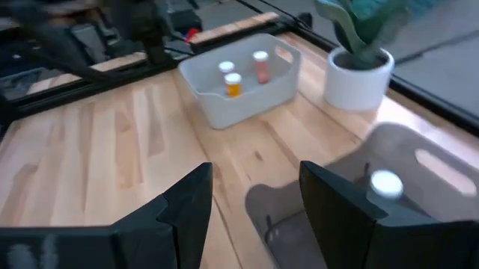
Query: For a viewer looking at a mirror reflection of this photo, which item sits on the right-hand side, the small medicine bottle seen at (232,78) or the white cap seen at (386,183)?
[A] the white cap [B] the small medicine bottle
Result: B
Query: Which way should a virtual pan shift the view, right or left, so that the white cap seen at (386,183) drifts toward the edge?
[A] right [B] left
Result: B
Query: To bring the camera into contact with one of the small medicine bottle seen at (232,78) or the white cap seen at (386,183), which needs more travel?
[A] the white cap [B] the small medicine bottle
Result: B
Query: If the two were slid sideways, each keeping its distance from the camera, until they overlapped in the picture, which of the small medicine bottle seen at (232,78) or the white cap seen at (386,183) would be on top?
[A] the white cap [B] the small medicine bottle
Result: A
